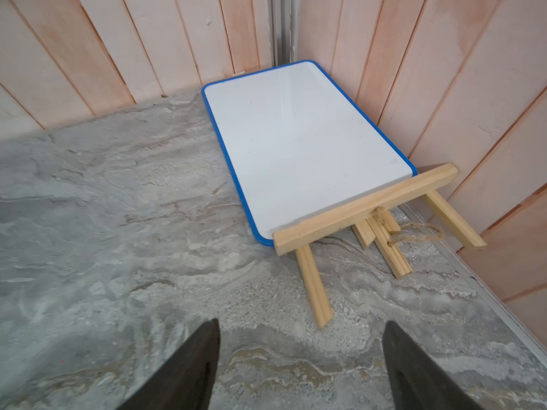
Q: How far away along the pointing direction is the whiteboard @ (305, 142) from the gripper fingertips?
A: About 0.260 m, forward only.
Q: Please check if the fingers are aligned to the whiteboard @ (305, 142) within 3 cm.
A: yep
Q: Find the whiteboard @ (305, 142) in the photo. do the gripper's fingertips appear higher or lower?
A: The gripper's fingertips are lower in the photo.
